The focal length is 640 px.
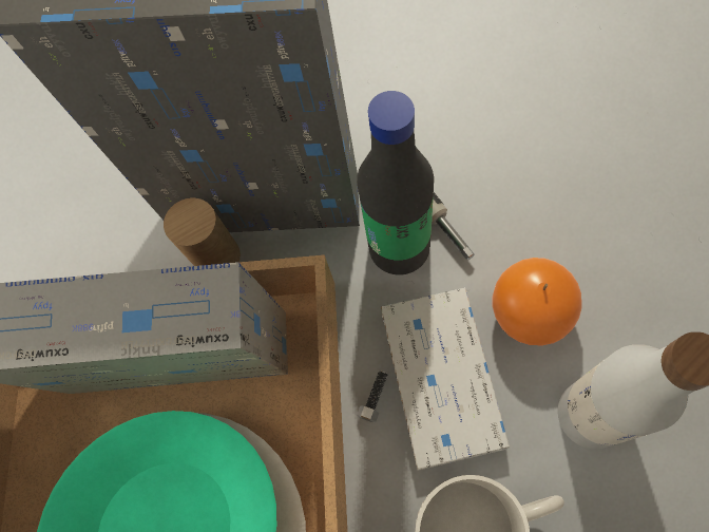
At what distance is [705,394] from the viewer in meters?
0.552

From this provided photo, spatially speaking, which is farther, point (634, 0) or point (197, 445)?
point (634, 0)

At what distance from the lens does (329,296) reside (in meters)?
0.563

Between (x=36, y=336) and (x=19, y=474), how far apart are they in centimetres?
20.9

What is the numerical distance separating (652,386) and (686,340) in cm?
4.6

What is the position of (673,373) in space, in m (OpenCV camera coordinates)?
(0.177, 0.059, 0.345)

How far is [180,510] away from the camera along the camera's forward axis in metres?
0.544

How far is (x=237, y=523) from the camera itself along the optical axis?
21.01 inches

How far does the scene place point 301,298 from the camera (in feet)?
2.018

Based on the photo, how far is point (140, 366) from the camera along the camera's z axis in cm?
47.6

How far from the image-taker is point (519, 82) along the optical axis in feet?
2.235

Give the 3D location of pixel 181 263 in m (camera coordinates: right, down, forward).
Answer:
(-0.167, -0.003, 0.642)

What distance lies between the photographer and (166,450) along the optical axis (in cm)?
56.3

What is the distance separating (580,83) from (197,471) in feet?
1.768

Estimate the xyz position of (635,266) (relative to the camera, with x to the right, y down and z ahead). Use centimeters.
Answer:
(26.9, 0.0, 59.9)

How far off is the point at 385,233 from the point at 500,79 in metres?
0.269

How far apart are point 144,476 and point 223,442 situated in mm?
72

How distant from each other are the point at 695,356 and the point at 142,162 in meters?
0.414

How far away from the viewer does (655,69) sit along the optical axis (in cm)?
67.3
